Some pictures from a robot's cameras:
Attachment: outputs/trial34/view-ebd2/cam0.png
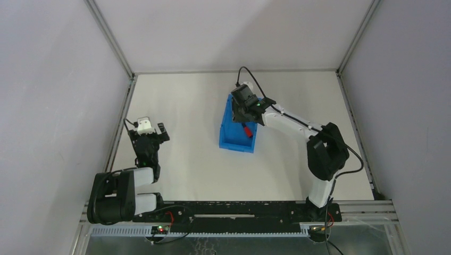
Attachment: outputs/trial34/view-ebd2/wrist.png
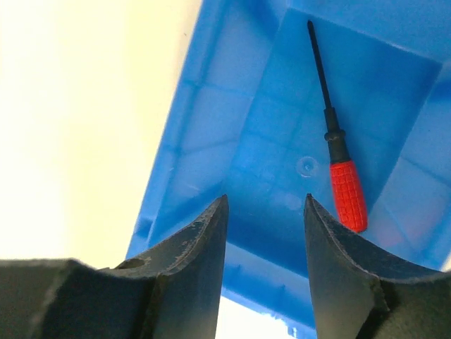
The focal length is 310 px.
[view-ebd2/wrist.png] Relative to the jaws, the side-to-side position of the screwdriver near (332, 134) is 5.1 centimeters to the right.
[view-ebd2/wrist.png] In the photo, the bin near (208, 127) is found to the left of the gripper.
